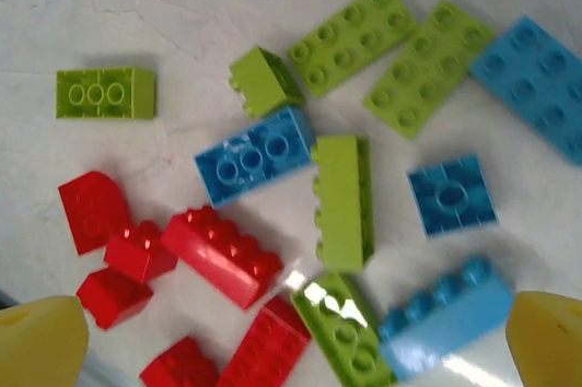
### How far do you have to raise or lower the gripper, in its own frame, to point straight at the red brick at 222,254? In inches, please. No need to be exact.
Down 3 in

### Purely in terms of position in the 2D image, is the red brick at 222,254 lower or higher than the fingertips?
Higher

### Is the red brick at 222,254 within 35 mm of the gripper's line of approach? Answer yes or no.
No

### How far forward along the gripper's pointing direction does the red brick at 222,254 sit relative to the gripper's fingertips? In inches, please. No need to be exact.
4 in

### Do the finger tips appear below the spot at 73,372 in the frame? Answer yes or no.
No

